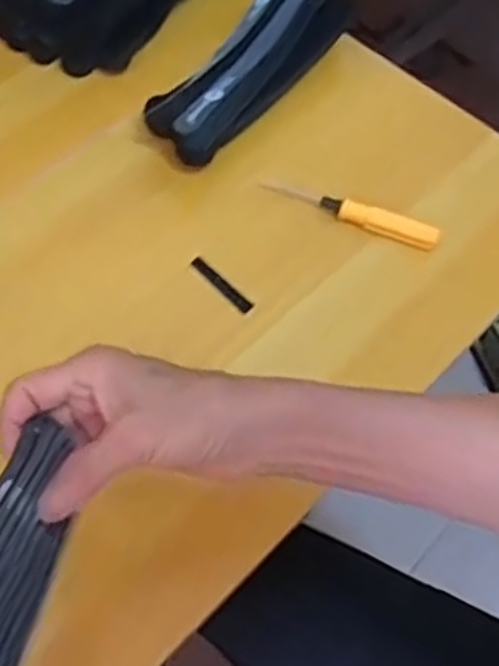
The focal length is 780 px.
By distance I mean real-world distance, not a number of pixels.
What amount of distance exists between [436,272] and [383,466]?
0.704 ft

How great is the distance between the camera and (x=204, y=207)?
0.566m

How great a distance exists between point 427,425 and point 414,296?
0.174m

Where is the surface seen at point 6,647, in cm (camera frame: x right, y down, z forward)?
(-10.0, 12.7, 33.2)

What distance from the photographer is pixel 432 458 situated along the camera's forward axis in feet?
1.242

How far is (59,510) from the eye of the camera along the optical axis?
35.7 centimetres

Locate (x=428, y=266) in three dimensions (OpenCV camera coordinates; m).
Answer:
(0.125, -0.048, 0.556)

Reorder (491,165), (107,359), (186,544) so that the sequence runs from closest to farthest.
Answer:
(107,359), (186,544), (491,165)

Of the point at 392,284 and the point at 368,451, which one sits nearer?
the point at 368,451

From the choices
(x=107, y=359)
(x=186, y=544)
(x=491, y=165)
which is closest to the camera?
(x=107, y=359)

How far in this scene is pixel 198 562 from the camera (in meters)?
0.534

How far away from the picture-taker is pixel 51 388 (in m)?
0.363

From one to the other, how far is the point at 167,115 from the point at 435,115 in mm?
214

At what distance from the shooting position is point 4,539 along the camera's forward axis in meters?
0.339

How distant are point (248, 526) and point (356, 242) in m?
0.204

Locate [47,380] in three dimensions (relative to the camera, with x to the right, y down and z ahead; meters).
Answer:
(-0.094, 0.021, 0.364)

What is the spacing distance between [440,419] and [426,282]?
18.2 cm

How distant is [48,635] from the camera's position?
1.672 feet

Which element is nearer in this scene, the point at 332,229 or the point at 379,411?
the point at 379,411

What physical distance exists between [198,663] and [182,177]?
34.8cm

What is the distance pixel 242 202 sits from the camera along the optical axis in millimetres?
565

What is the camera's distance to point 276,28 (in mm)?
600

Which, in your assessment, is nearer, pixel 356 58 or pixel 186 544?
pixel 186 544
